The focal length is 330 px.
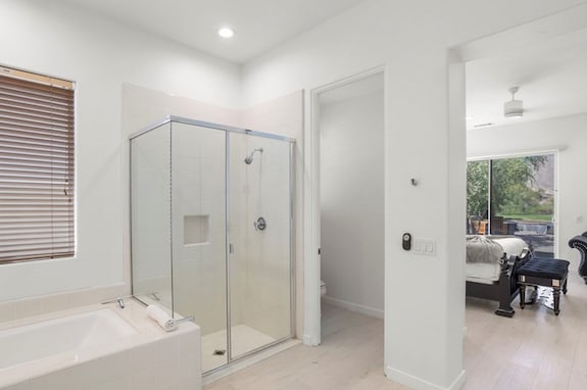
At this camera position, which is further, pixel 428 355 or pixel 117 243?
pixel 117 243

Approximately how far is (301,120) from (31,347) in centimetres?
262

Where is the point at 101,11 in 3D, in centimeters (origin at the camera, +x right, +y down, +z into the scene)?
(-156, -149, 272)

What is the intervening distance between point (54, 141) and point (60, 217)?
0.59 m

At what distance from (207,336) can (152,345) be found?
977mm

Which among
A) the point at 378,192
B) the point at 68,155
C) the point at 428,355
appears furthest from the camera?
the point at 378,192

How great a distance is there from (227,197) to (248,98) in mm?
1305

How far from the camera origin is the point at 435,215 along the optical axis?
2088 millimetres

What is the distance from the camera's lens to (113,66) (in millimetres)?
2802

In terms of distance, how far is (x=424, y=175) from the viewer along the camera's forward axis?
215 centimetres

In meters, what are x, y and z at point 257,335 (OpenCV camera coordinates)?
(-0.34, 1.34, 3.08)

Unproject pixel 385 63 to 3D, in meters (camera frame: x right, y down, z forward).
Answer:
(0.68, -0.96, 2.39)

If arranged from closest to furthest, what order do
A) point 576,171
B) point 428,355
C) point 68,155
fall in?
point 428,355
point 68,155
point 576,171

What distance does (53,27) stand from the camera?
99.9 inches

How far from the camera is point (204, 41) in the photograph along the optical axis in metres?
3.15

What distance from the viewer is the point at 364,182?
387 centimetres

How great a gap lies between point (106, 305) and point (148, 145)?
4.37 feet

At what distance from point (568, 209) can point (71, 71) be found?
730 cm

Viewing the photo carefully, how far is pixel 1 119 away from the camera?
236cm

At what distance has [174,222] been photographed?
8.70 ft

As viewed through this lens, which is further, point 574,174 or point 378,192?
point 574,174

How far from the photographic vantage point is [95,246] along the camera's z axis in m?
2.68

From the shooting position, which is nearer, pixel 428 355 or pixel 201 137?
pixel 428 355
